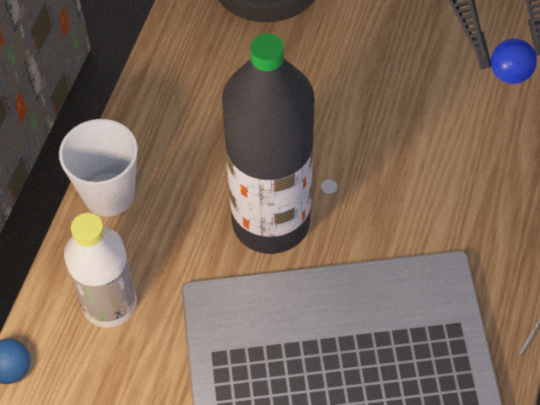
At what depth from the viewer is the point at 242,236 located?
50.72 inches

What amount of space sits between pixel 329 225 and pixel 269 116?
26.1 centimetres

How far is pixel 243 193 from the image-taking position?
3.944ft

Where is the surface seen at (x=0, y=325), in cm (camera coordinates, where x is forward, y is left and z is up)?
(200.9, 46.0, -20.9)

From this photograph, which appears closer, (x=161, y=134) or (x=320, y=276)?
(x=320, y=276)

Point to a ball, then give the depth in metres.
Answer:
(513, 61), 1.086 metres

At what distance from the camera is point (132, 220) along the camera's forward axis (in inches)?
51.94

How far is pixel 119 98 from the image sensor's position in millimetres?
1405

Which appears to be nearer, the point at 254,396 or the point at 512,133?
the point at 254,396

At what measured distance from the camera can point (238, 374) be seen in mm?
1211

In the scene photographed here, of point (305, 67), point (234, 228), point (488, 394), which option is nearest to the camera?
point (488, 394)

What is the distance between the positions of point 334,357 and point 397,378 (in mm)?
68

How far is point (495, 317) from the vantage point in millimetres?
1254

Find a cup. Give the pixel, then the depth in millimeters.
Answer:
[101, 162], 1331 millimeters

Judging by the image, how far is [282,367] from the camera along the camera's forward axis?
1214 millimetres

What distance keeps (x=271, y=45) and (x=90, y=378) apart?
1.350ft

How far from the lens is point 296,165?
115.6cm

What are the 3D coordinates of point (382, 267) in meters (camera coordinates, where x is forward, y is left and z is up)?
(1.272, -0.122, -0.071)

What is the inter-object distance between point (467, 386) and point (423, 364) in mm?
49
